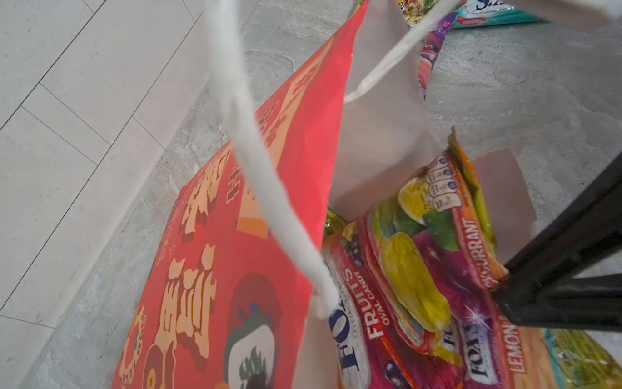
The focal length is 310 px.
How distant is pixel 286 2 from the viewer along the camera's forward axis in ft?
2.132

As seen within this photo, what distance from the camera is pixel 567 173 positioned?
1.111 ft

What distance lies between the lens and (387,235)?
205mm

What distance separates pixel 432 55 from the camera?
437mm

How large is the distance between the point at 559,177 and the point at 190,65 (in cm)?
56.9

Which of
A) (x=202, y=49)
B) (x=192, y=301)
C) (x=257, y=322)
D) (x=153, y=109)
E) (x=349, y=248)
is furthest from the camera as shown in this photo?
(x=202, y=49)

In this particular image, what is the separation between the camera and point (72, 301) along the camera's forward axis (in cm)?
42.8

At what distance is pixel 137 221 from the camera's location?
17.96 inches

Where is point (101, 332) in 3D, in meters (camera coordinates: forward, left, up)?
(0.371, 0.291, -0.180)

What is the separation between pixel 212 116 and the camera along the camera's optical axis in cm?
53.7

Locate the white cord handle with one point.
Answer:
[249, 137]

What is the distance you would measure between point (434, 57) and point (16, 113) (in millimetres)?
547

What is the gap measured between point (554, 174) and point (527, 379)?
24.5 centimetres

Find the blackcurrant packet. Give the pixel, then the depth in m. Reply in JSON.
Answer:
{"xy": [420, 265], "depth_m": 0.186}

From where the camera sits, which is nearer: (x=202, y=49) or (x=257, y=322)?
(x=257, y=322)

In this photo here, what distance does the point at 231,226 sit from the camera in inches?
4.80

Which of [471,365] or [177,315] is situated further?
[471,365]

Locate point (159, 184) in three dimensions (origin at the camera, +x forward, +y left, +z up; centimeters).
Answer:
(48.8, 26.3, 1.6)

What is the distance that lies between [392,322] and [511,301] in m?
0.072
